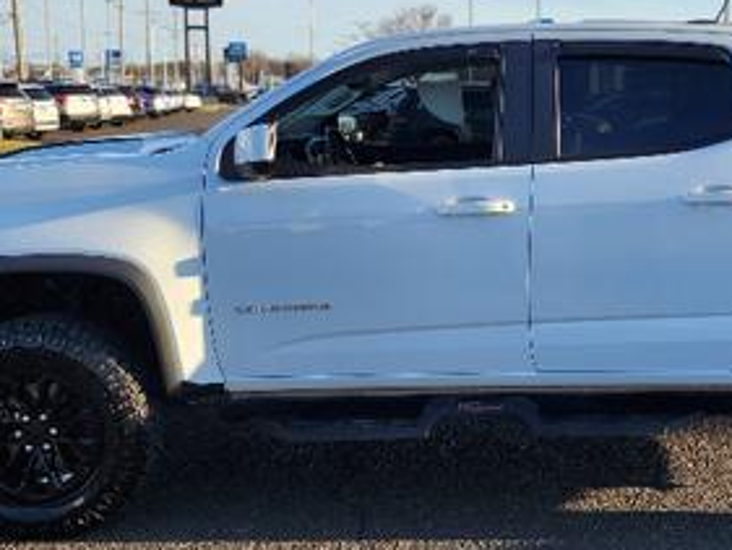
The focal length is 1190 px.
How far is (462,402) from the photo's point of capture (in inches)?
177

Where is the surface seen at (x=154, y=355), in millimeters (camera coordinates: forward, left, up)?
(4649, 776, -296)

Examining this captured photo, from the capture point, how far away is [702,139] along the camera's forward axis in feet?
13.9

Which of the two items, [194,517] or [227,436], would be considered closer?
[194,517]

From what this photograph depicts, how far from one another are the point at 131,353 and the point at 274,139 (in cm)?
98

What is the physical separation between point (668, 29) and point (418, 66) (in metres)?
0.97

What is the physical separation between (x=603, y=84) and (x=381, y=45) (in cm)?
85

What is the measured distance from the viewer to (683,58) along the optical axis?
4330mm

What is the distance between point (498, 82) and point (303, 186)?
0.82 metres

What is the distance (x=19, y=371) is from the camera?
15.0 ft

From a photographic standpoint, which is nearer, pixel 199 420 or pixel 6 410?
pixel 6 410

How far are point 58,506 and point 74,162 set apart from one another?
49.9 inches

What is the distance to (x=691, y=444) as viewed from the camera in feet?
17.8

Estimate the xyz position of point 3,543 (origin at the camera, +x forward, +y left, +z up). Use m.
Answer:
(4.68, 1.31, -0.97)

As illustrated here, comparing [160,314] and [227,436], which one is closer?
[160,314]

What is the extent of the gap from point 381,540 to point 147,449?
92cm

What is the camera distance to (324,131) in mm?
4570

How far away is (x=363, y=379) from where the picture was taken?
4471mm

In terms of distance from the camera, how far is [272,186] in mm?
4370

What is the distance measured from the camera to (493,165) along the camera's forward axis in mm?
4305

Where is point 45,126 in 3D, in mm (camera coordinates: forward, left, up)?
(37640, 9600, 4566)
